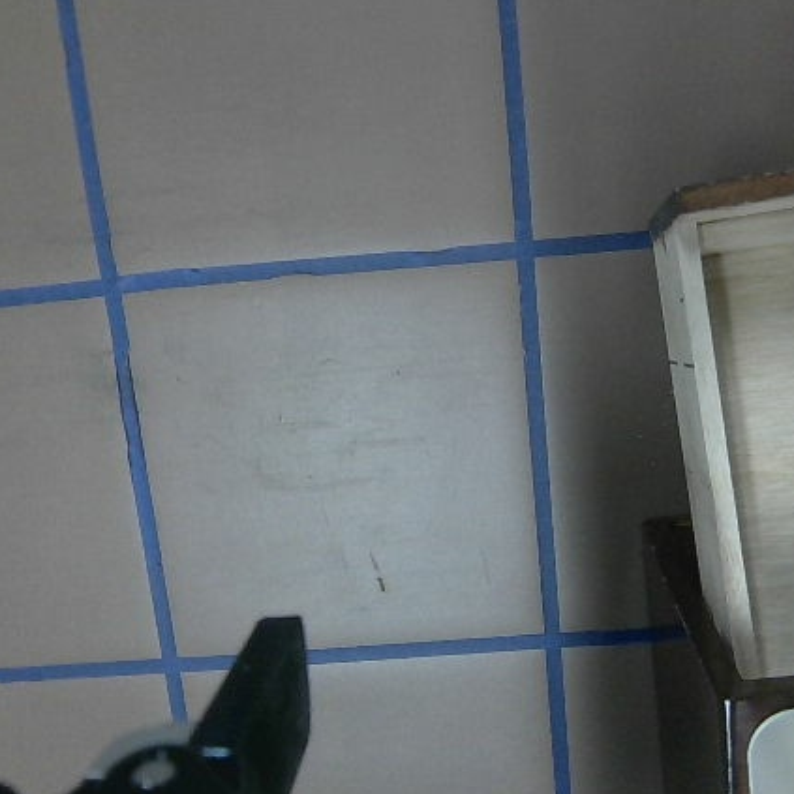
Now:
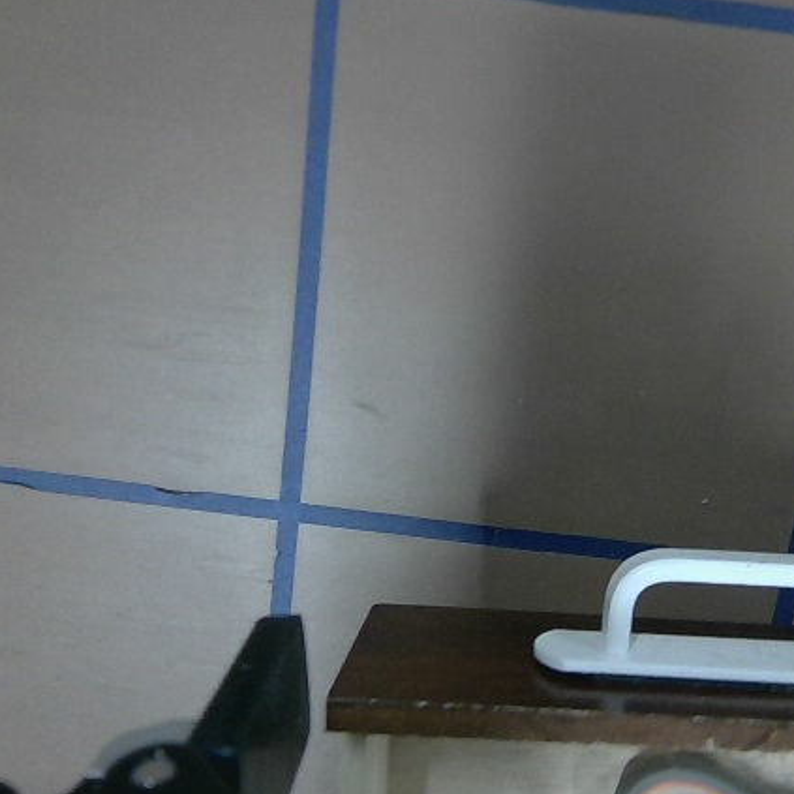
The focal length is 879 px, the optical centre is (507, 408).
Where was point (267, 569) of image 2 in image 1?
[513, 305]
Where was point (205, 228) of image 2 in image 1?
[422, 19]
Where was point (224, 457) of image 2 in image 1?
[464, 213]
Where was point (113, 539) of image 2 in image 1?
[382, 306]
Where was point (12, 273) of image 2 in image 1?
[272, 92]
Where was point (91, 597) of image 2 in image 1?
[370, 363]
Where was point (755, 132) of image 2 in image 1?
out of view
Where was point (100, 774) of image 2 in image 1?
on the gripper
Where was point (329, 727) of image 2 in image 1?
[682, 207]
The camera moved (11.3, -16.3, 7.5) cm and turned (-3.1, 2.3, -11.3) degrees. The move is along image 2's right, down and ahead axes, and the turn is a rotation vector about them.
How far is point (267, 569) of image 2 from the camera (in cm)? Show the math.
In image 1: (513, 305)
Lens distortion: small
Without the rotation = (513, 305) rotated by (3.1, -2.3, 11.3) degrees = (503, 256)
Disparity in y = 256 - 569 = -313 px
Pixels from centre = 256 - 408 = -152 px
Depth = (focal length * move down - pixels from centre * move ahead) / disparity = (879 * (-16.3) - (-152) * 7.5) / (-313) = (-14327.7 - (-1140)) / (-313) = -13187.7 / (-313) = 42.1 cm
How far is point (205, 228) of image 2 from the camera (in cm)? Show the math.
In image 1: (422, 19)
Lens distortion: small
Without the rotation = (422, 19) rotated by (3.1, -2.3, 11.3) degrees = (469, -53)
Disparity in y = -53 - 228 = -281 px
Pixels from centre = -53 - 408 = -461 px
Depth = (focal length * move down - pixels from centre * move ahead) / disparity = (879 * (-16.3) - (-461) * 7.5) / (-281) = (-14327.7 - (-3457.5)) / (-281) = -10870.2 / (-281) = 38.7 cm
